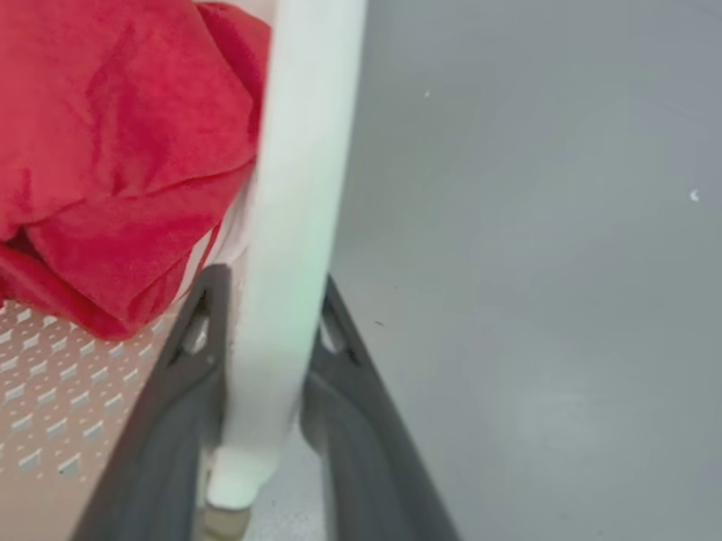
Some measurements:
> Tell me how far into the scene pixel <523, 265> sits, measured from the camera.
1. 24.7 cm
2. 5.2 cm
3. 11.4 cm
1
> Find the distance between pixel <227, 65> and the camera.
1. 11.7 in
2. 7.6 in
2
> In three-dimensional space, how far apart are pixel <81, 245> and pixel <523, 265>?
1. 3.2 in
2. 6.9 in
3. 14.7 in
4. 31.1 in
2
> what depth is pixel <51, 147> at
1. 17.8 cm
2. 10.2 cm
1
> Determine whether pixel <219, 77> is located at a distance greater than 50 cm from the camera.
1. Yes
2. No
2
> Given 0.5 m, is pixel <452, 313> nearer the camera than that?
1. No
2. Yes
2
